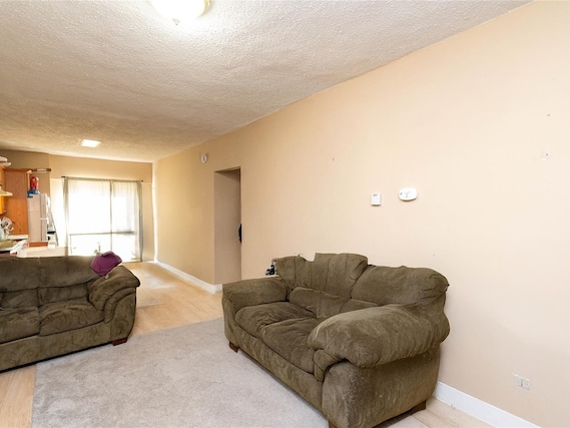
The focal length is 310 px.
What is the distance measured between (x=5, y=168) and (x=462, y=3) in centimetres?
707

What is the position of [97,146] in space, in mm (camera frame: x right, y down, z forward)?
(-3430, -1226, 5641)

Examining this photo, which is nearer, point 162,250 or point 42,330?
point 42,330

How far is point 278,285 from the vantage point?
315 cm

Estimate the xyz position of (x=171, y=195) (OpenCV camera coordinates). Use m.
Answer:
(-2.49, -0.39, 6.80)

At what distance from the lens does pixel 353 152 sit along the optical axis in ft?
9.58

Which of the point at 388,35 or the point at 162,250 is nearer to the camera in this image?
the point at 388,35

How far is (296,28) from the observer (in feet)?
6.73

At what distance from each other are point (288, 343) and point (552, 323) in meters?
1.60

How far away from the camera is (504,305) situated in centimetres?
200

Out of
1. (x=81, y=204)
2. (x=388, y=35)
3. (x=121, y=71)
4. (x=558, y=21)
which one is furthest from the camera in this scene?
(x=81, y=204)

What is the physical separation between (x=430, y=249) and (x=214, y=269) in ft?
12.1

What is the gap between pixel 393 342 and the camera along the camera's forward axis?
1739 mm

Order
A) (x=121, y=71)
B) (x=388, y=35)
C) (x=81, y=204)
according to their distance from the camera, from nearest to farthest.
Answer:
(x=388, y=35) < (x=121, y=71) < (x=81, y=204)

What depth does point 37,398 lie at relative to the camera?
2269 mm

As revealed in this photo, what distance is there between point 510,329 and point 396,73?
202 centimetres

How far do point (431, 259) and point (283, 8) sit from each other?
198cm

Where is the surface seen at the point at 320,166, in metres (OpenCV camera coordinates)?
(0.37, -0.49, 3.27)

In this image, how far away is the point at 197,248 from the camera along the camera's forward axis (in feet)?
18.8

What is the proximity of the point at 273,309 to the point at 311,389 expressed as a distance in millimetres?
865

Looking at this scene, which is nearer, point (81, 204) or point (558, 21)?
point (558, 21)

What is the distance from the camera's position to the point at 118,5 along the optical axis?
1.77 metres

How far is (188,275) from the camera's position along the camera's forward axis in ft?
19.9
